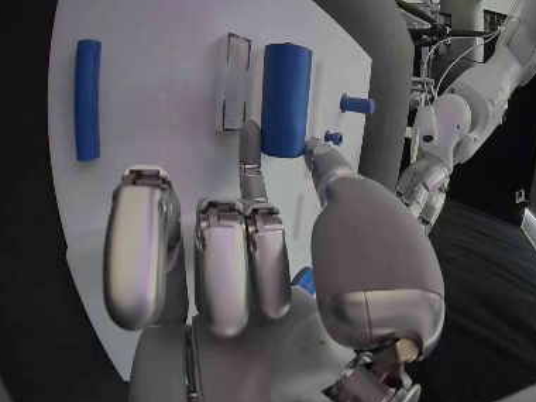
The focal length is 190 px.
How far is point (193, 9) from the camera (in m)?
0.10
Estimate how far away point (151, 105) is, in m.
0.10
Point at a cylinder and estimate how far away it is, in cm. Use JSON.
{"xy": [287, 71], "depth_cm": 11.1}
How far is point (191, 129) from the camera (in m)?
0.12
